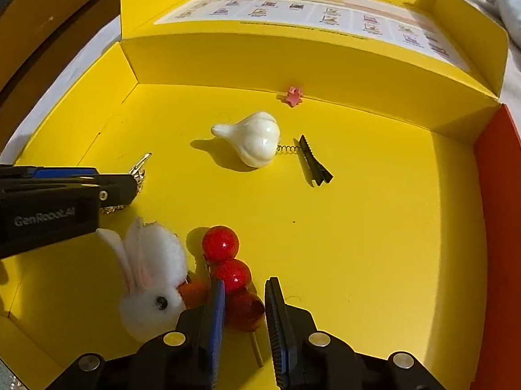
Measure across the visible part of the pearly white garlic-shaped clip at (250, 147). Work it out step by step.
Actual span ≈ 3.0 cm
Opposite edges: (242, 119), (257, 168)
Span in the image = √((257 − 242)² + (168 − 119)²) = 51 px
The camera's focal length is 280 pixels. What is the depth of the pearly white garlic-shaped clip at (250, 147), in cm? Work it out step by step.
Depth = focal length × actual span ÷ span in the image = 280 × 3.0 ÷ 51 = 16.5 cm
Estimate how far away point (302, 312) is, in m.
0.095
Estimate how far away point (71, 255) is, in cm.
16.9
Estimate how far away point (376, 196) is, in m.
0.159
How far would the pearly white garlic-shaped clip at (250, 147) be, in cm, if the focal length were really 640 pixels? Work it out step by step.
Depth = focal length × actual span ÷ span in the image = 640 × 3.0 ÷ 51 = 37.6 cm
